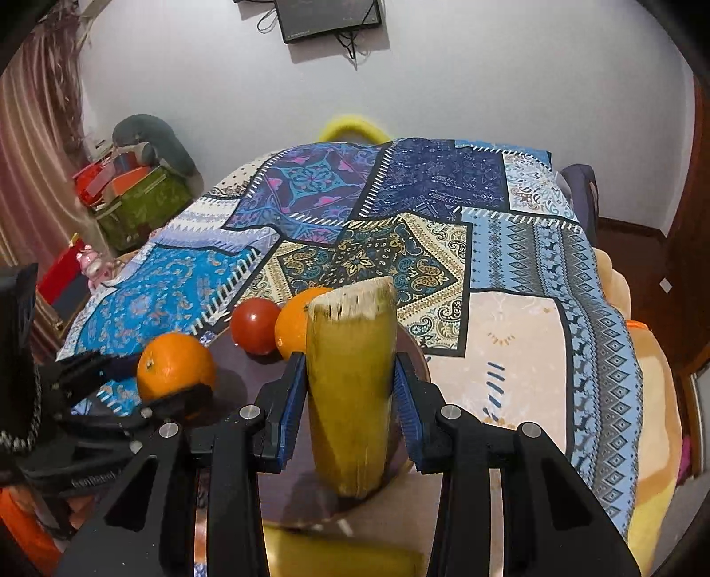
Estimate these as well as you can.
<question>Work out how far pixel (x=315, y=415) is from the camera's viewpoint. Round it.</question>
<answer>11 cm</answer>
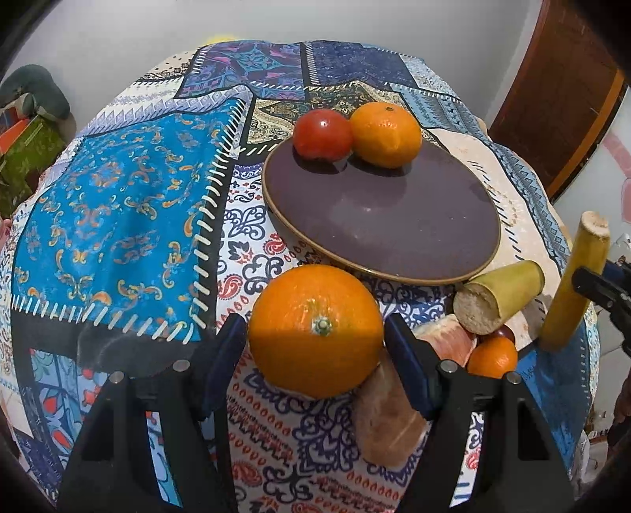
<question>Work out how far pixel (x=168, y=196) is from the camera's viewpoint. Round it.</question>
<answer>16 cm</answer>
